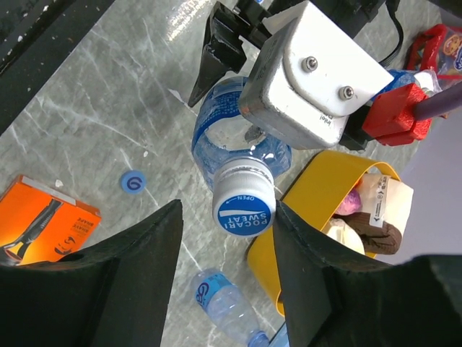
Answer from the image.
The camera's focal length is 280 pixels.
Question: Imagine walking toward the camera from a point far beyond both objects along its line of sight. Which would you reach first, the cap located at 244,199 or the bottle located at 221,300?
Answer: The bottle.

Question: If a point cloud filter discards everything beyond a cutoff distance, which of the bottle located at 221,300 or the cap located at 244,199 could survive while the other is cut?
Answer: The cap.

Question: In a horizontally flipped, selfie-style version of this photo, is the yellow basket located at 315,196 on the right or left?
Answer: Left.

